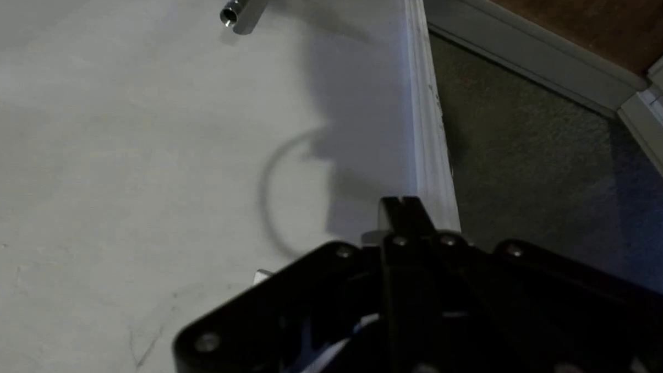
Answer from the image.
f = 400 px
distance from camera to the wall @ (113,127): 357 millimetres
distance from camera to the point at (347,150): 462 millimetres
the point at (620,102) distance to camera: 1705 millimetres
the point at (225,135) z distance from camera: 404 millimetres
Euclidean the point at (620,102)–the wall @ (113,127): 1972 millimetres
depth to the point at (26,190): 295 millimetres
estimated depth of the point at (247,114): 434 millimetres
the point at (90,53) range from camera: 400 millimetres
